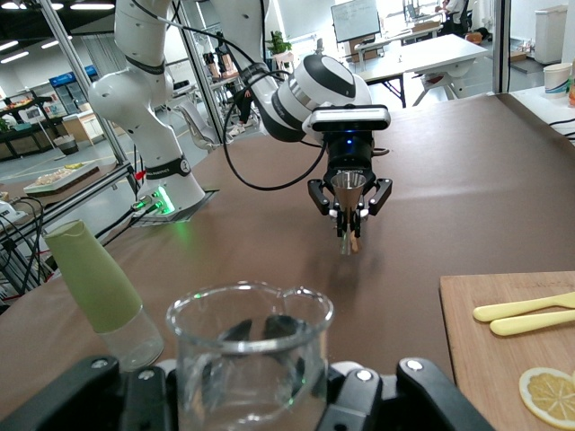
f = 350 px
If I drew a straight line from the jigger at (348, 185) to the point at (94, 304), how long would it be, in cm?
That's roughly 37.6 centimetres.
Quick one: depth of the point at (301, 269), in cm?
I'd say 62.8 centimetres.
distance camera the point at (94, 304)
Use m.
The depth is 0.456 metres.
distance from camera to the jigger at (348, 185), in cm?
Roughly 48.5 centimetres from the viewpoint.
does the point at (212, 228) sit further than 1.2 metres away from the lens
No
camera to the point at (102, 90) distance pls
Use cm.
78.2 centimetres, roughly.
